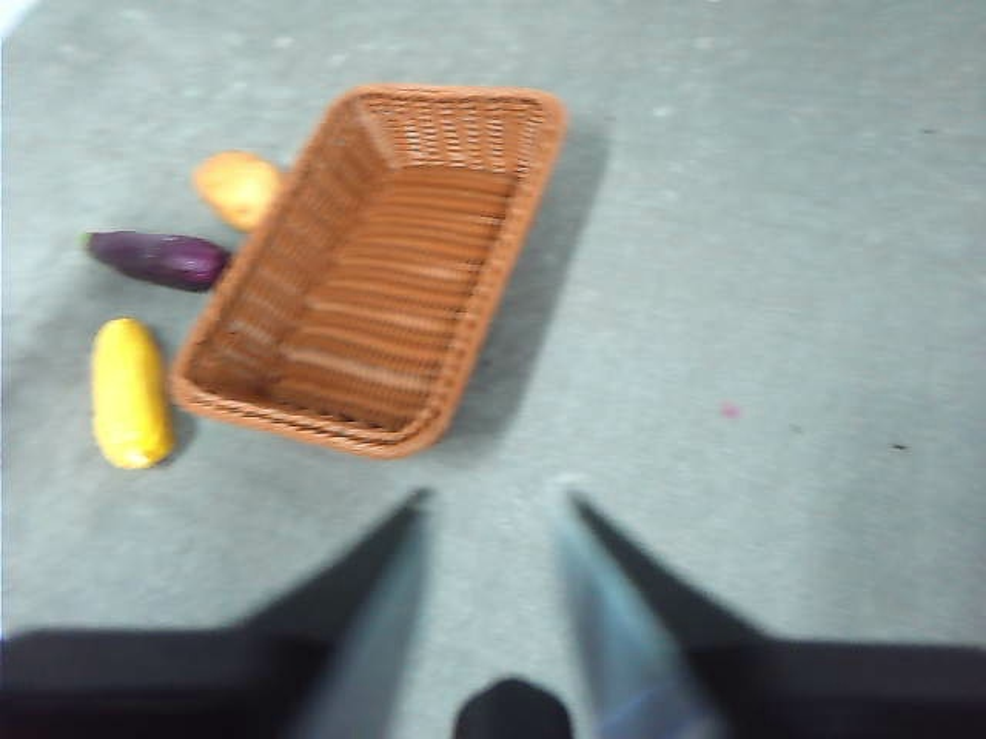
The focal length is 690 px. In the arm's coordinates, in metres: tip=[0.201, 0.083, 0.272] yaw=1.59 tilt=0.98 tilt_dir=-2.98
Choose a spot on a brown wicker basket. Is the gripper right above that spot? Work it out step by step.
Brown wicker basket: at (336, 337)
Spot straight below the gripper: (607, 708)
Gap right in the image ≈ -0.173 m
Gap up in the image ≈ 0.240 m
Image right, in the arm's axes = (cos(yaw), sin(yaw)) = (cos(1.59), sin(1.59)) = (-0.019, 1.000)
Image up, in the arm's axes = (-sin(yaw), cos(yaw)) = (-1.000, -0.019)
Move = gap right · image right + gap up · image up = -0.173 · (-0.019, 1.000) + 0.240 · (-1.000, -0.019) = (-0.237, -0.178) m
Target = tip + move = (0.201, 0.083) + (-0.237, -0.178) = (-0.036, -0.095) m
Length of the move = √((-0.237)² + (-0.178)²) = 0.296 m
Lined up (within 0.02 m)? 0.296 ≥ 0.02, so no
